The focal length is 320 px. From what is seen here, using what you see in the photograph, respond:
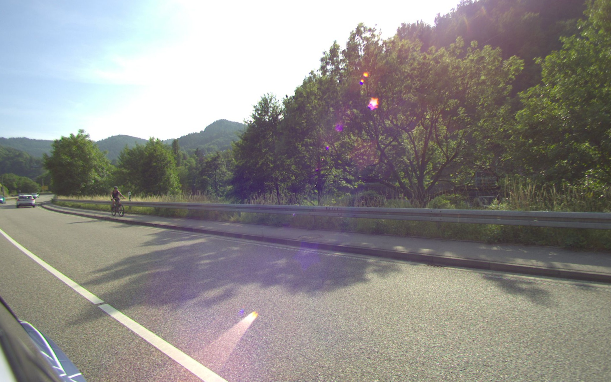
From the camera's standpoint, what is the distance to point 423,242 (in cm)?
768

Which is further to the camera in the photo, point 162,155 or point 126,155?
point 126,155

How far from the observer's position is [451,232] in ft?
25.7

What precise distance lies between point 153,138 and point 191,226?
207 ft

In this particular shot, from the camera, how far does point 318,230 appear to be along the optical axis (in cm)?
1017

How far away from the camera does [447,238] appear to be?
304 inches

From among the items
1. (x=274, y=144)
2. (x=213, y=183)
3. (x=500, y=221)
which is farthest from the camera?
(x=213, y=183)

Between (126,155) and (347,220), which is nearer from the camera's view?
(347,220)

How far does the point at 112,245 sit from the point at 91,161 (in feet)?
187

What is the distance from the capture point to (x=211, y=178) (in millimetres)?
48025

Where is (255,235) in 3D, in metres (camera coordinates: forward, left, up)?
(10.07, 1.44, -1.39)

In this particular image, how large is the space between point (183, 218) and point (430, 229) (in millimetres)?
11890

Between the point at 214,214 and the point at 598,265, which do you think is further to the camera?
the point at 214,214

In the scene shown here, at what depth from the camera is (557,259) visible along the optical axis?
5.66m

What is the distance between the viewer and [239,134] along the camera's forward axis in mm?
27493

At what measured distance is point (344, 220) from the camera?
9997 mm

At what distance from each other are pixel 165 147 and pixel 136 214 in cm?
5523

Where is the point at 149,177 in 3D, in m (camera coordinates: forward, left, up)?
(62.61, 29.87, 2.32)

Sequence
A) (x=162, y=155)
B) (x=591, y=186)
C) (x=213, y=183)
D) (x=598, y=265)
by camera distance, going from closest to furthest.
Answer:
(x=598, y=265)
(x=591, y=186)
(x=213, y=183)
(x=162, y=155)

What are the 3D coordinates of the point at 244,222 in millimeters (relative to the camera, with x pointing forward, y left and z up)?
(12752, 2241, -1264)

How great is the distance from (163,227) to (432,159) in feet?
60.1

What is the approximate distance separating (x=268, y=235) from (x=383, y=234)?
350 cm

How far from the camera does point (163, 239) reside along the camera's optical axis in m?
10.4
